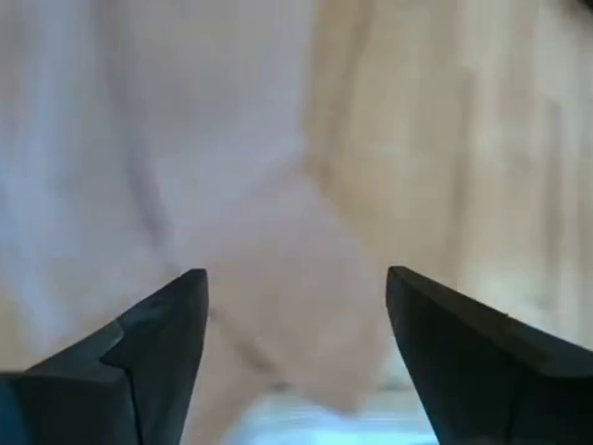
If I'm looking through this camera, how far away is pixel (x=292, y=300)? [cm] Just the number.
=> 19.9
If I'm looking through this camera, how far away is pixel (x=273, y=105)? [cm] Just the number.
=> 21.0
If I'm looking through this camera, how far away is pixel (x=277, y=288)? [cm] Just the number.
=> 19.6
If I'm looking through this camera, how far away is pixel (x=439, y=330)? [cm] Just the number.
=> 8.3
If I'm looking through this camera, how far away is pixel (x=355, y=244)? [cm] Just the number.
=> 22.6
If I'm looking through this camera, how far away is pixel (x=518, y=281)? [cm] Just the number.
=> 30.0
